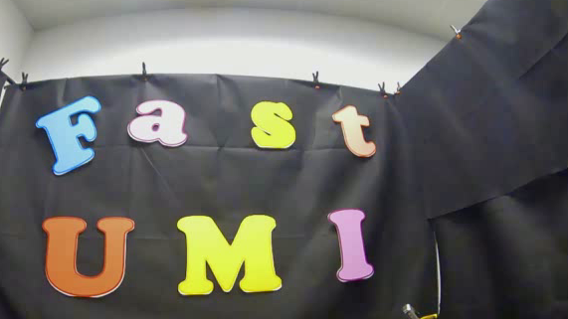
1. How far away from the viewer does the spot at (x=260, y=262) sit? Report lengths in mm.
987
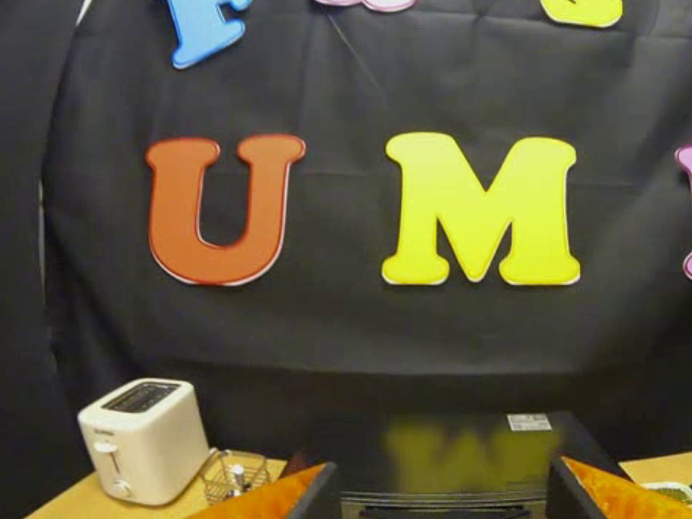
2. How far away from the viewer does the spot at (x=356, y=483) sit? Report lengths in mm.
358
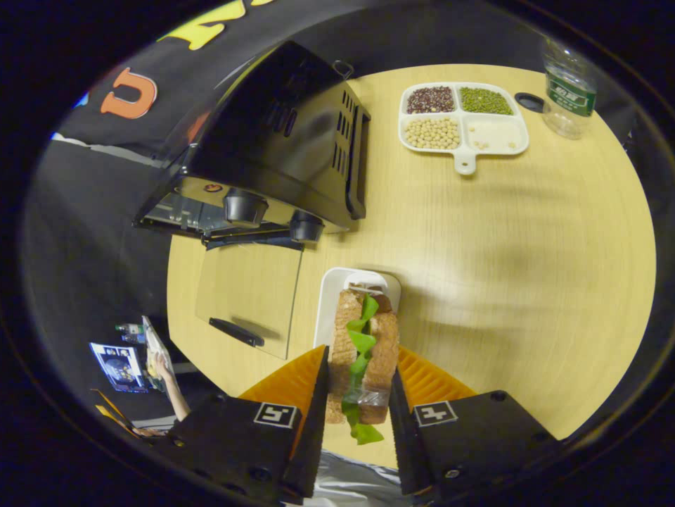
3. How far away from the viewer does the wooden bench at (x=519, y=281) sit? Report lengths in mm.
160
